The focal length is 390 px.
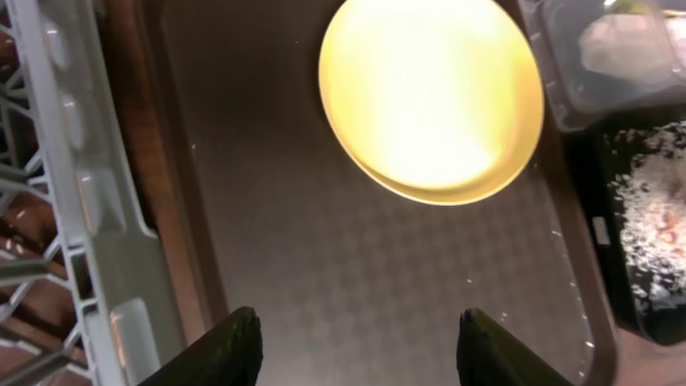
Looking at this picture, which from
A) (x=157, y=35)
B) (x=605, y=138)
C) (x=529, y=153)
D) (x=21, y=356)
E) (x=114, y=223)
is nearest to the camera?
(x=114, y=223)

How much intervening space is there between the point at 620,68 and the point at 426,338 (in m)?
0.263

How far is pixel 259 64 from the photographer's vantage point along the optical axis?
286mm

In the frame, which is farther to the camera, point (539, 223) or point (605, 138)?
point (605, 138)

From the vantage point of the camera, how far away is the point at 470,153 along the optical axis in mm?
312

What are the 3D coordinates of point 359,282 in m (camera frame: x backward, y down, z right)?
(-0.283, 0.064, 0.012)

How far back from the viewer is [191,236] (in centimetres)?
26.0

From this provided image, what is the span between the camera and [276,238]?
27.3cm

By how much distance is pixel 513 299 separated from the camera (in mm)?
308

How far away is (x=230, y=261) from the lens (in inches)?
10.44

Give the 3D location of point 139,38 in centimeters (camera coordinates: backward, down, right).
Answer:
(-26.8, -10.5, -13.8)

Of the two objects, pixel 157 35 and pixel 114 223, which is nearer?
pixel 114 223

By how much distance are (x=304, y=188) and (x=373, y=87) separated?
9.4 cm

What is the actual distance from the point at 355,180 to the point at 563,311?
20.4 centimetres

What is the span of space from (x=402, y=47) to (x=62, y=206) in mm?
250

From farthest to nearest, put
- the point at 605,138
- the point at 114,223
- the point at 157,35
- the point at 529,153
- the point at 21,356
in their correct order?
1. the point at 605,138
2. the point at 529,153
3. the point at 157,35
4. the point at 21,356
5. the point at 114,223

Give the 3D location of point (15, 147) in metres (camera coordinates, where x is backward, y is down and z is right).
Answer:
(-0.233, -0.027, -0.192)

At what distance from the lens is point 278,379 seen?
0.861ft

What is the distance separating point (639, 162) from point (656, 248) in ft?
0.261

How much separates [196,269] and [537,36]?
13.29 inches

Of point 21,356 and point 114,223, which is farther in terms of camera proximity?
point 21,356

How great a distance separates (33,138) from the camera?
0.240 meters

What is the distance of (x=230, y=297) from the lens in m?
0.262
